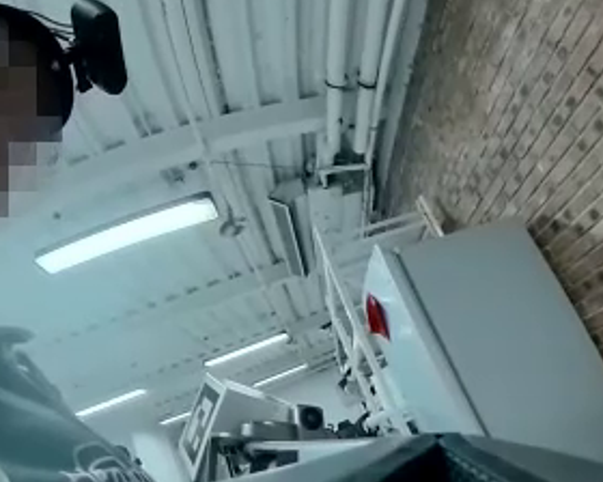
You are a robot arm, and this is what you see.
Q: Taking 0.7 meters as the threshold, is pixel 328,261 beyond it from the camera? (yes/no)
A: Yes.
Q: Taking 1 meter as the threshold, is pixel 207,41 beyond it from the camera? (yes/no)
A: Yes.
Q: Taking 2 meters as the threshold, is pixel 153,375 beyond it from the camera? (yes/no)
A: Yes.
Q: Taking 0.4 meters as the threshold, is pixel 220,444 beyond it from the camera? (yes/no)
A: No.
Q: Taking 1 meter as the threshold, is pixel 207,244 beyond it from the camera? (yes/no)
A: Yes.
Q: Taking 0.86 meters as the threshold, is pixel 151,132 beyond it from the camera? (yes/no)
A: Yes.
